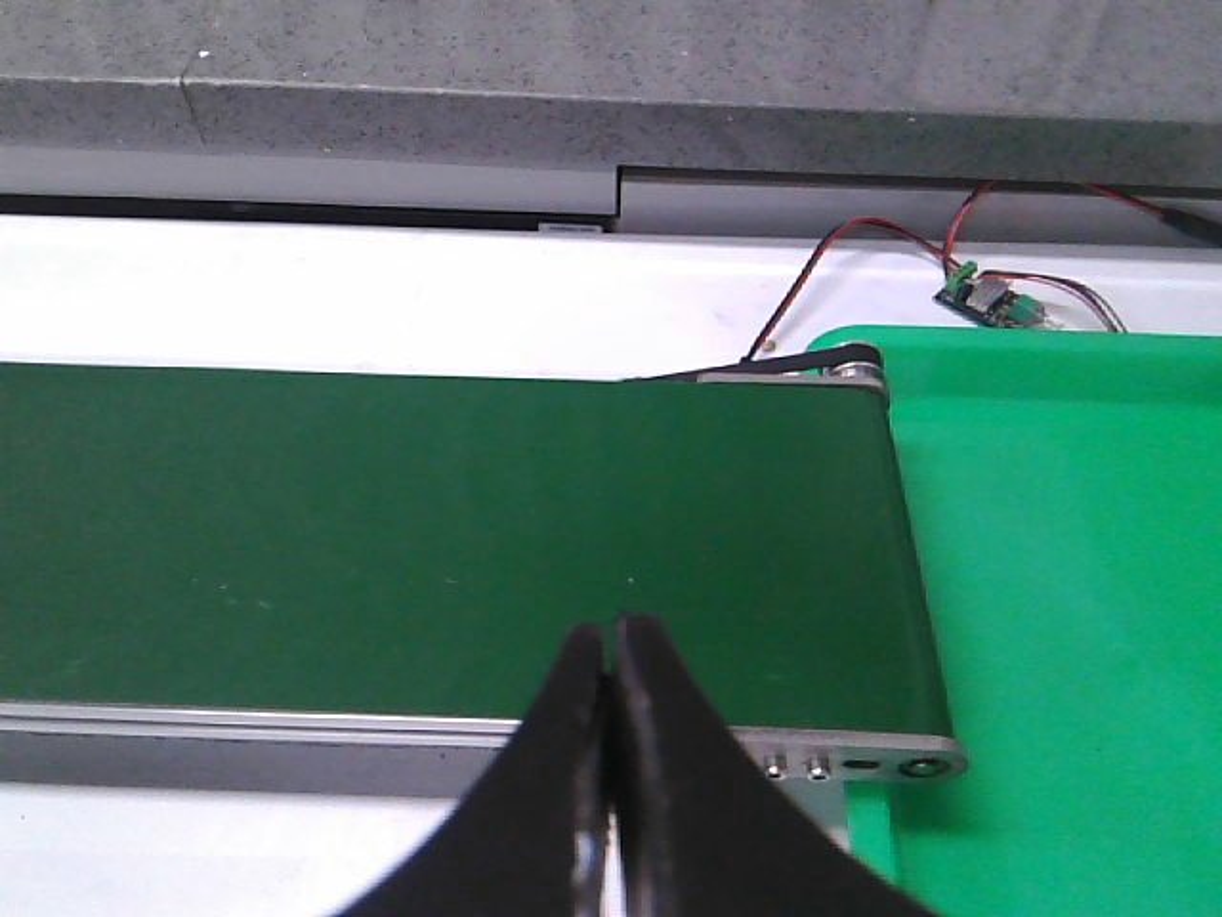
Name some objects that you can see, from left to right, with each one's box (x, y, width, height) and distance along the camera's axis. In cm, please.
dark green board: [0, 365, 951, 371], 33.8 cm
dark green board: [819, 329, 403, 588], 43.4 cm

